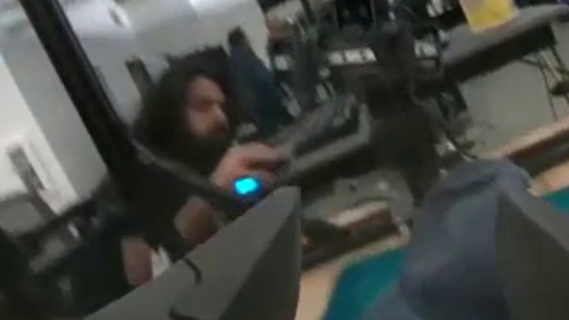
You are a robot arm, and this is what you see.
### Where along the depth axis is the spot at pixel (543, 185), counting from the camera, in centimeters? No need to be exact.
67cm

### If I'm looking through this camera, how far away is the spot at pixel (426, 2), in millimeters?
1298mm

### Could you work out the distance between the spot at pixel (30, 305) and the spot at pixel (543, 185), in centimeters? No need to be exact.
74cm

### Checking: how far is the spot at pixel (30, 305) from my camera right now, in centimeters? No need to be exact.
87cm

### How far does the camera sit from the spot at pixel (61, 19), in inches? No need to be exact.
30in

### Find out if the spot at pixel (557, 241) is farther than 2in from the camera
yes

